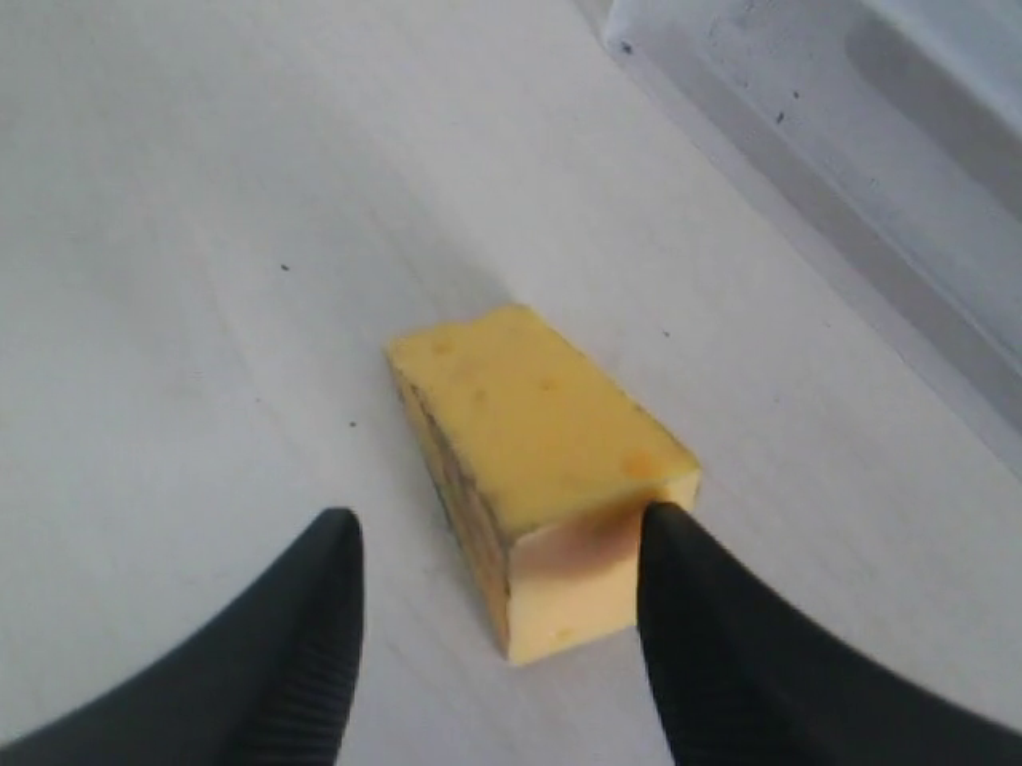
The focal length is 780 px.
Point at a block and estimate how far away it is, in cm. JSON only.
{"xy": [548, 463], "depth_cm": 12.1}
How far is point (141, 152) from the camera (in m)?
0.180
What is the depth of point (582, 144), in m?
0.198
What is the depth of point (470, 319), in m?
0.175
